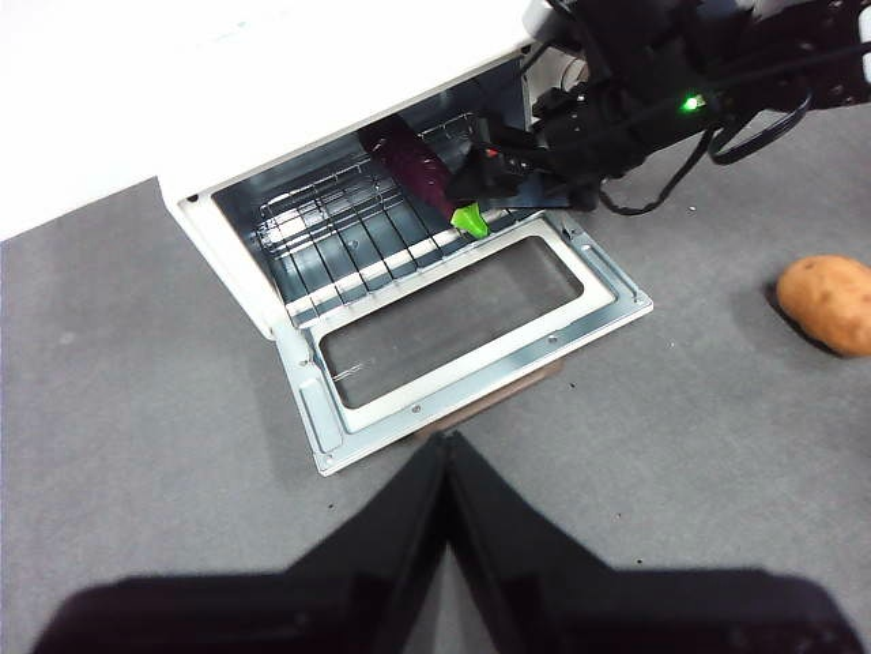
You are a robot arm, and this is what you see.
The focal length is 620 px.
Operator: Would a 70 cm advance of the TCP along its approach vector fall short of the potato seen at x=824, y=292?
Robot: No.
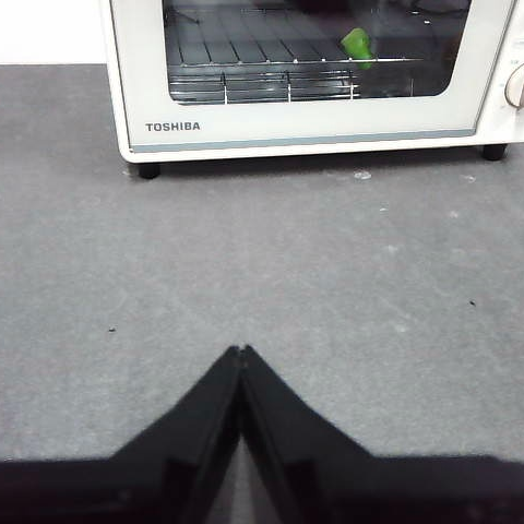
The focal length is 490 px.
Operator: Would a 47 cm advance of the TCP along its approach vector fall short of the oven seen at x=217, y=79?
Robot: No.
